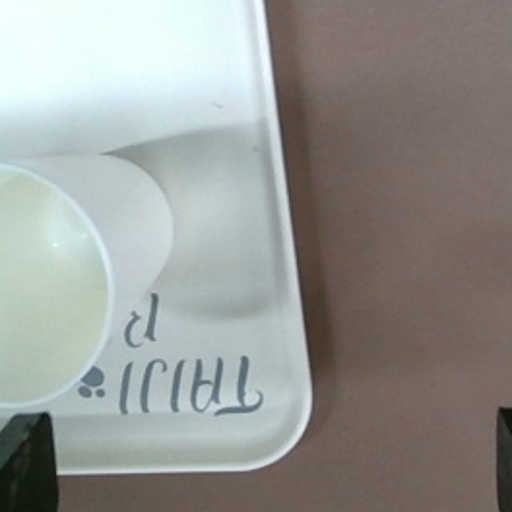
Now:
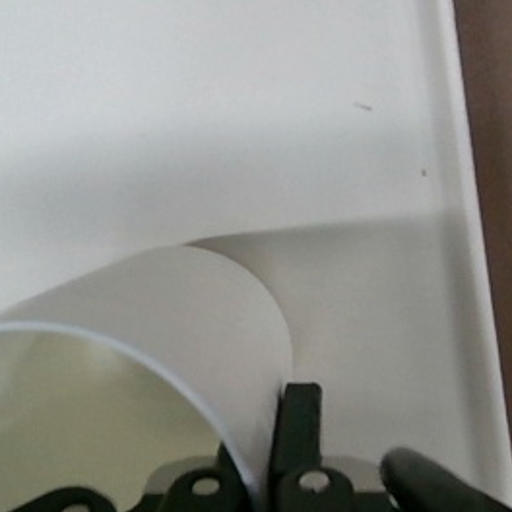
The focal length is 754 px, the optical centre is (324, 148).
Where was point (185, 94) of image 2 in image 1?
[96, 92]
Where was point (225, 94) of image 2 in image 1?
[123, 93]
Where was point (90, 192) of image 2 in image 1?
[32, 156]
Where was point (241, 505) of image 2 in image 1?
on the gripper
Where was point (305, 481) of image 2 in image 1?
on the gripper
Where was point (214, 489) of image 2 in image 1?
on the gripper
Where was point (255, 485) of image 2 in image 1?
on the gripper
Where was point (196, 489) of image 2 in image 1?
on the gripper
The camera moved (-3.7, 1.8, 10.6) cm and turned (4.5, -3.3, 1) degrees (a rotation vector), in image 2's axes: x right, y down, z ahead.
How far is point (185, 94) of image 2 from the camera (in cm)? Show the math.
Same point in image 1: (96, 92)
Lens distortion: small
Without the rotation = (96, 92) rotated by (-4.5, 3.3, -1) degrees = (143, 155)
Parallax in y = 155 - 94 = 61 px
Pixels from centre = 155 - 148 = 7 px
Depth = (focal length · move down - pixels from centre · move ahead) / parallax = (754 · 1.8 - 7 · 10.6) / 61 = (1357.2 - 74.2) / 61 = 1283 / 61 = 21.0 cm
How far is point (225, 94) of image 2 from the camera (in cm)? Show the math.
Same point in image 1: (123, 93)
Lens distortion: small
Without the rotation = (123, 93) rotated by (-4.5, 3.3, -1) degrees = (169, 156)
Parallax in y = 156 - 94 = 62 px
Pixels from centre = 156 - 148 = 8 px
Depth = (focal length · move down - pixels from centre · move ahead) / parallax = (754 · 1.8 - 8 · 10.6) / 62 = (1357.2 - 84.8) / 62 = 1272.4 / 62 = 20.5 cm
